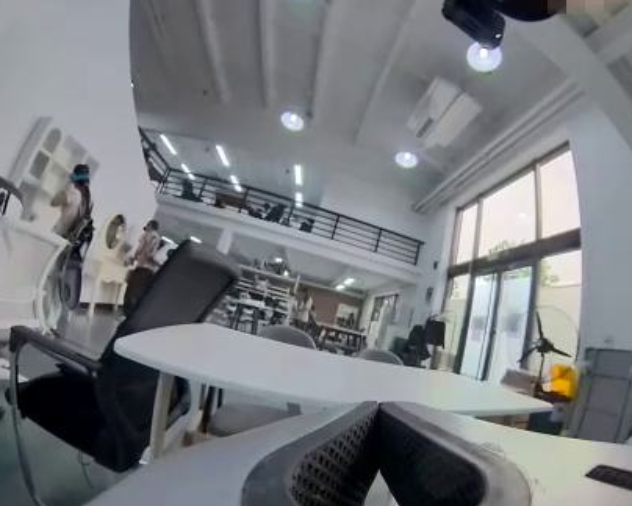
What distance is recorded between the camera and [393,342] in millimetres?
5029

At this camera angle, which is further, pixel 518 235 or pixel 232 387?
pixel 518 235

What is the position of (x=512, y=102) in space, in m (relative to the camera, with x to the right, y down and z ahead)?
(3.539, -3.091, 3.232)

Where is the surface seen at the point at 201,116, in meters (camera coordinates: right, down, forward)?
(-3.251, -3.749, 6.108)

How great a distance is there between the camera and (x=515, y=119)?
124.11 inches

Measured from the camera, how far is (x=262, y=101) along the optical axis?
5899 millimetres

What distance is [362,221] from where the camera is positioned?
6.118 meters

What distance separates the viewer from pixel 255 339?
83.8cm

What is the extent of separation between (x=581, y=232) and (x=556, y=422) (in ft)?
7.367

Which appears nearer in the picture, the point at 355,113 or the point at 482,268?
the point at 482,268

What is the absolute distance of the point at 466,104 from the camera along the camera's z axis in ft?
11.160

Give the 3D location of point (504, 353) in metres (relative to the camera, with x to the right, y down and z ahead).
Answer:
(2.882, 1.522, 2.698)

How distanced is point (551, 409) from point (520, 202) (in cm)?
445.0

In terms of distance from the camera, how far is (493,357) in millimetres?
2875

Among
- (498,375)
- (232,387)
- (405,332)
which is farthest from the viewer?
(405,332)

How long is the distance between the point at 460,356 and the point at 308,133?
641.8cm

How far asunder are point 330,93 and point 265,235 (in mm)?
3712

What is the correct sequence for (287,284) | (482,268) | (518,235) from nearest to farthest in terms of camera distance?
(518,235), (482,268), (287,284)

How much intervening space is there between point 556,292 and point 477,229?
252.4 centimetres

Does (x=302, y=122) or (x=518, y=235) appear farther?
(x=302, y=122)

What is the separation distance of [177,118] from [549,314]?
931.9 cm

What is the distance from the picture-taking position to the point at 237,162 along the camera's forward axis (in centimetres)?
651.5

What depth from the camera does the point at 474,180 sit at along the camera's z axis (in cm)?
446.6
